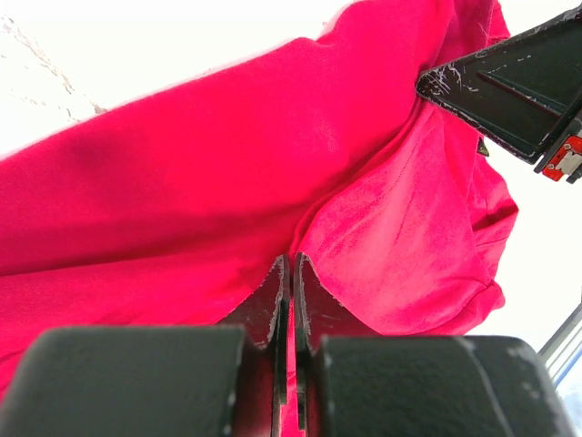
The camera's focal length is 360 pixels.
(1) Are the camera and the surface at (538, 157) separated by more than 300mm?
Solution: no
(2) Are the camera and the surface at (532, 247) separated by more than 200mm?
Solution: yes
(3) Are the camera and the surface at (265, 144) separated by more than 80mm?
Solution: yes
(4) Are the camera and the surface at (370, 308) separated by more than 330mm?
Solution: no
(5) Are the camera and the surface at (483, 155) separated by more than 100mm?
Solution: yes
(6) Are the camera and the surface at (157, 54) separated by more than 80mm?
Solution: yes
